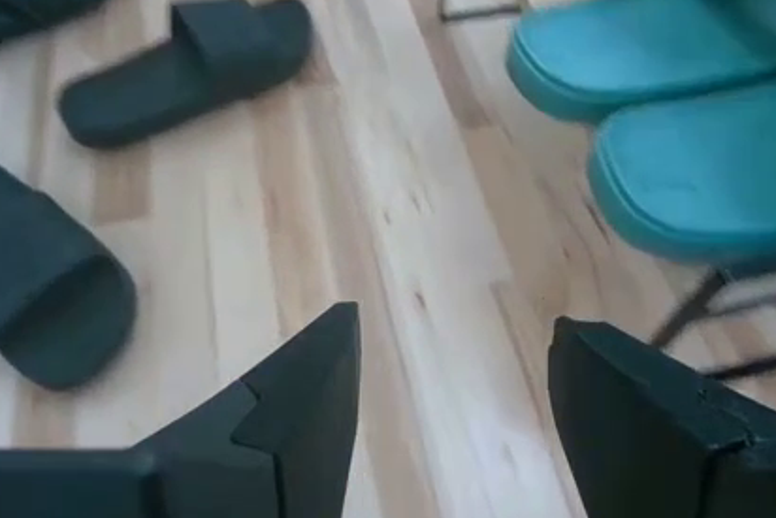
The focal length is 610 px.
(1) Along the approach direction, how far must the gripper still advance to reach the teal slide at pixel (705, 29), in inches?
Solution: 10.7 inches.
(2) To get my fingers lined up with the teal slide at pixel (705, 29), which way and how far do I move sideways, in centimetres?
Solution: Right: 16.7 centimetres.
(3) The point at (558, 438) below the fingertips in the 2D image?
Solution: Yes.
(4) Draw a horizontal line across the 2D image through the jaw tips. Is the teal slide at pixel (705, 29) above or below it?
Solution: Above.
